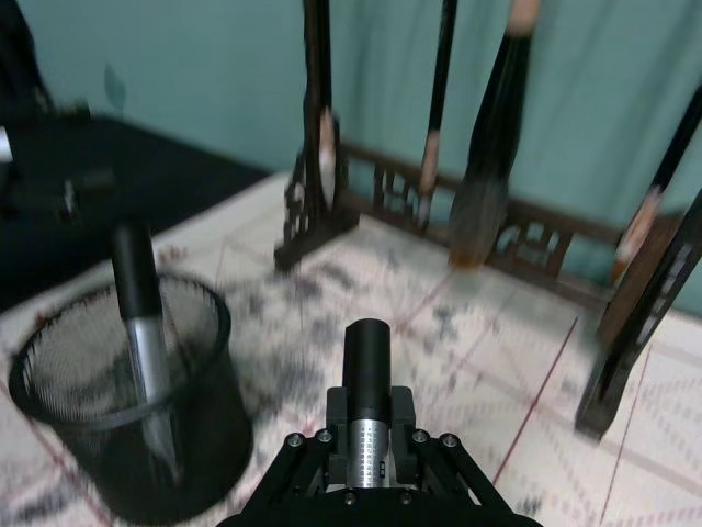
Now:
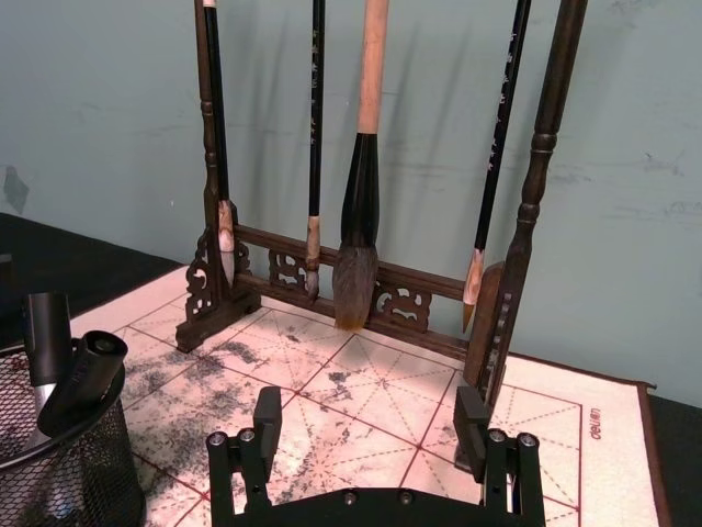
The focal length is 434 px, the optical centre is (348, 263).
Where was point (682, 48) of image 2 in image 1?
out of view
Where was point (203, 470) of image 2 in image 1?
[306, 401]
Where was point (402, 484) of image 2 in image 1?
[514, 445]
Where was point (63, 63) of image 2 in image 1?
out of view
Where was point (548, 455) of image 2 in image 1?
[695, 434]
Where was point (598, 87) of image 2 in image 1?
out of view
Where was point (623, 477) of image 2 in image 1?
out of view
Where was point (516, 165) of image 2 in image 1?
out of view
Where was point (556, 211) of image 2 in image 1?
out of view
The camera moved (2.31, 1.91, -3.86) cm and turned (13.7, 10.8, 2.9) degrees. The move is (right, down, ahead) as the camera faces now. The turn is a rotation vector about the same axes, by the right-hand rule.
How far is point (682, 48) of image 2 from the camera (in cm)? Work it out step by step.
In image 1: out of view, so can't triangulate
Depth by eye ≈ 28.2 cm
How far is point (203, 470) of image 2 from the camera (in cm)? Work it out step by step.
In image 1: (306, 401)
Lens distortion: small
Corrected for the turn = (306, 401) rotated by (-13.7, -10.8, -2.9) degrees = (221, 541)
Parallax in y = 541 - 470 = 71 px
Pixels from centre = 541 - 263 = 278 px
Depth = (focal length · move down - pixels from centre · move ahead) / parallax = (434 · 1.91 - 278 · (-3.86)) / 71 = (828.94 - (-1073.08)) / 71 = 1902.02 / 71 = 26.8 cm
